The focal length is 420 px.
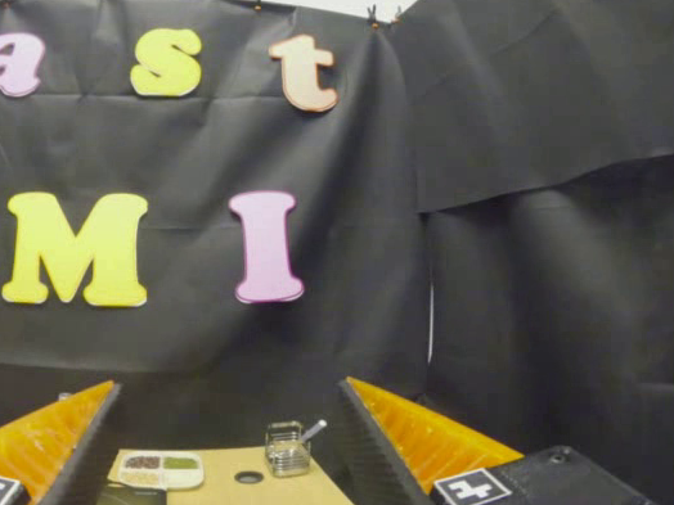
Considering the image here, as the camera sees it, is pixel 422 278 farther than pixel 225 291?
Yes

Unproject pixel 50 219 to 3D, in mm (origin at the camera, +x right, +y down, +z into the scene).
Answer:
(-666, -84, 805)

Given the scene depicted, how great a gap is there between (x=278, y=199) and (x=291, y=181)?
0.221 feet

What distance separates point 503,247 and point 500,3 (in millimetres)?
663

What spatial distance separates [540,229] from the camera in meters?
0.79

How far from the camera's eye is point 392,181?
111.7 centimetres

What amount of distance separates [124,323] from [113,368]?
12.7 centimetres

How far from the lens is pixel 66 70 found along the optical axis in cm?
84.9

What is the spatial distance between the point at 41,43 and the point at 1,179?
486 mm

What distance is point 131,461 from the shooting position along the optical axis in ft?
2.13

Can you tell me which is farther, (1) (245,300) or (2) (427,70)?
(2) (427,70)

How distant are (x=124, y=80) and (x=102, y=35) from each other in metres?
0.20

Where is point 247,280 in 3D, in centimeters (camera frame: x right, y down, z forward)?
(-20.7, 7.6, 95.4)

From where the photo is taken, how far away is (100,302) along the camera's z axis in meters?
0.84

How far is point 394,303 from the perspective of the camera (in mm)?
1059

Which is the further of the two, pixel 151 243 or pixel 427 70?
pixel 427 70

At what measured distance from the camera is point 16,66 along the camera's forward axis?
76.5 centimetres

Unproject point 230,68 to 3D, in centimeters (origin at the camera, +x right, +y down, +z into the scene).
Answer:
(-27.9, -60.1, 105.8)

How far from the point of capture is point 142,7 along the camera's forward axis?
960 millimetres

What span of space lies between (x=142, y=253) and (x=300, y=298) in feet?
1.31

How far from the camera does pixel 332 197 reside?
106.6 centimetres
